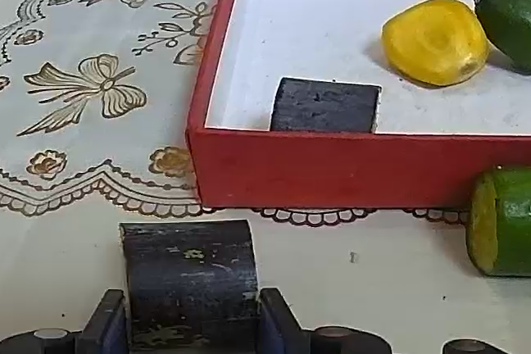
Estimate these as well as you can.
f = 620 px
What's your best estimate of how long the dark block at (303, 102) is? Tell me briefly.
around 0.033 m
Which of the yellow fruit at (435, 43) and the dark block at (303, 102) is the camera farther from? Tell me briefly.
The yellow fruit, I'd say.
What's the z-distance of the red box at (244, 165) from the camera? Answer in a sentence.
That's 0.198 m.
